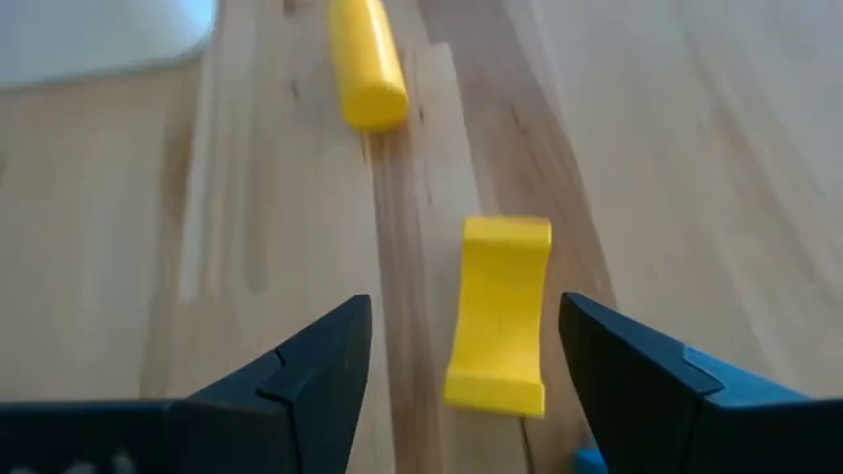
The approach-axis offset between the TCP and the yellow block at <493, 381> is 10 mm.
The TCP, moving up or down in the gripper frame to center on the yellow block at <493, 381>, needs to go 30 mm down.
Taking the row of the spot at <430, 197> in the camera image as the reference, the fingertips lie below it.
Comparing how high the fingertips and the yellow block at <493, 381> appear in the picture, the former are higher.
